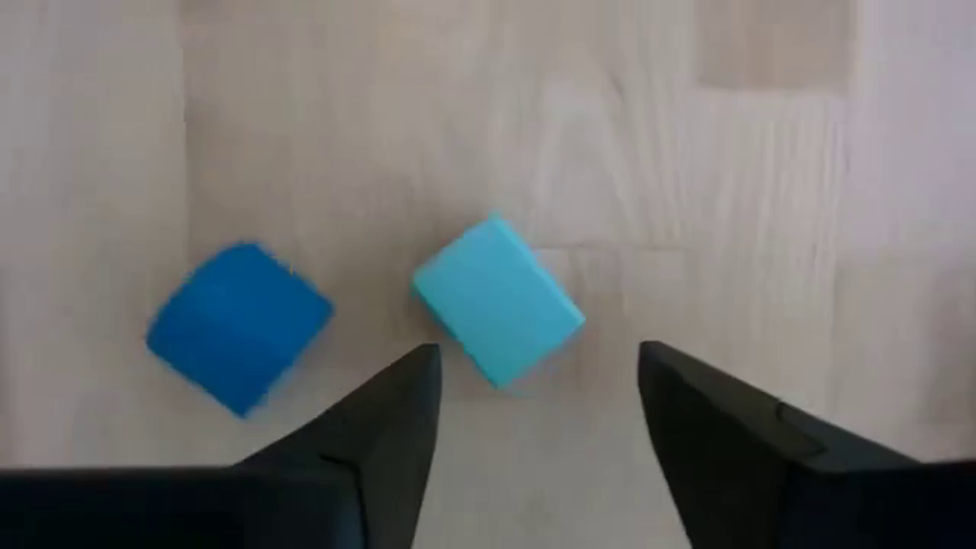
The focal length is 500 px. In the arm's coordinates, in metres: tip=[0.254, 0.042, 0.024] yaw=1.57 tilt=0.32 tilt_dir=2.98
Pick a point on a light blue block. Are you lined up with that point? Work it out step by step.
Light blue block: pixel (496, 319)
Spot straight below the gripper: (530, 348)
Error right in the picture: about -0.009 m
Error up in the picture: about 0.007 m
Picture right, in the arm's axes = (cos(yaw), sin(yaw)) = (cos(1.57), sin(1.57)) = (0.001, 1.000)
Picture up, in the arm's axes = (-sin(yaw), cos(yaw)) = (-1.000, 0.001)
Move = error right * picture right + error up * picture up = -0.009 * (0.001, 1.000) + 0.007 * (-1.000, 0.001) = (-0.007, -0.009) m
Goal = tip + move = (0.254, 0.042) + (-0.007, -0.009) = (0.247, 0.033) m
Length of the move = sqrt((-0.007)^2 + (-0.009)^2) = 0.011 m
Lined up (within 0.02 m)? 0.011 < 0.02, so yes
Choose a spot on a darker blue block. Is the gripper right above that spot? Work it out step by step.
Darker blue block: pixel (238, 324)
Spot straight below the gripper: (530, 348)
Error right in the picture: about -0.071 m
Error up in the picture: about 0.007 m
Picture right, in the arm's axes = (cos(yaw), sin(yaw)) = (cos(1.57), sin(1.57)) = (0.001, 1.000)
Picture up, in the arm's axes = (-sin(yaw), cos(yaw)) = (-1.000, 0.001)
Move = error right * picture right + error up * picture up = -0.071 * (0.001, 1.000) + 0.007 * (-1.000, 0.001) = (-0.007, -0.071) m
Goal = tip + move = (0.254, 0.042) + (-0.007, -0.071) = (0.247, -0.029) m
Length of the move = sqrt((-0.007)^2 + (-0.071)^2) = 0.071 m
Lined up (within 0.02 m)? 0.071 >= 0.02, so no
